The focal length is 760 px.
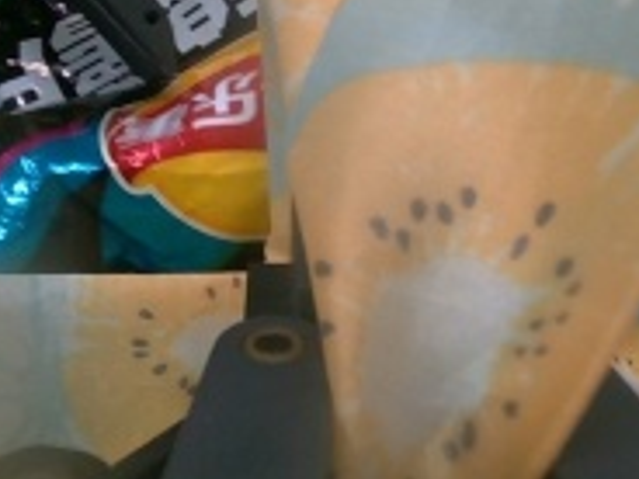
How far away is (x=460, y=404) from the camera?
69mm

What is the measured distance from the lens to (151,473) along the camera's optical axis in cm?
6.7

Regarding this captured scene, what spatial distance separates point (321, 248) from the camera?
0.258 ft

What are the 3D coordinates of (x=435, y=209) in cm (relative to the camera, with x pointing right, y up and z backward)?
(1.1, 0.3, -7.2)

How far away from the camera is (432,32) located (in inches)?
2.88

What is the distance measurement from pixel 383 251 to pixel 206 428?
24mm

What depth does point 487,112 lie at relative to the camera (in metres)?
0.070

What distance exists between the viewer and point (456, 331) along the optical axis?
0.070m

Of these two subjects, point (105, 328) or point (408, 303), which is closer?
point (408, 303)

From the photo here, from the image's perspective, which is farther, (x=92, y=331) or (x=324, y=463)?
(x=92, y=331)

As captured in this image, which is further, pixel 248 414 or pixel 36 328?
pixel 36 328

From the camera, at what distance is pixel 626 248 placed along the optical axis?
64 millimetres

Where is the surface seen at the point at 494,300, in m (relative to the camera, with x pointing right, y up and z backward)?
(0.015, -0.005, -0.068)

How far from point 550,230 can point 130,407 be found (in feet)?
0.191

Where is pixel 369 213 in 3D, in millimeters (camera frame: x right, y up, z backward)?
(5, 3, -76)

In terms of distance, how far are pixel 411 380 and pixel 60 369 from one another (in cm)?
4.9

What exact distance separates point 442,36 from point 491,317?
27 millimetres

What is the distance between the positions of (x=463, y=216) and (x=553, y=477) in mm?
23

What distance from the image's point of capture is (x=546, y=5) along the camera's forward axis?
0.067 metres

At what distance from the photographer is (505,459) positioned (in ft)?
0.219
